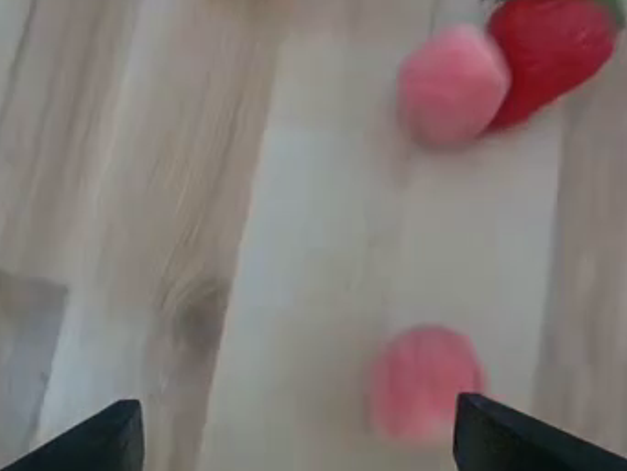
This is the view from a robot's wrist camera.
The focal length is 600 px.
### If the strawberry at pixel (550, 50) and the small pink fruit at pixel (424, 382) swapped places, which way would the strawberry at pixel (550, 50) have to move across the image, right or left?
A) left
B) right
A

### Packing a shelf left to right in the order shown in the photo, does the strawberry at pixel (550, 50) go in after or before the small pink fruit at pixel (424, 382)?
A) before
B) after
B

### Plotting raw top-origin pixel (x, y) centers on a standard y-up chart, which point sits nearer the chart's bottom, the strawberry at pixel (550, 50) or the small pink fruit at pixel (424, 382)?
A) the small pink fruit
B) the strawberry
B

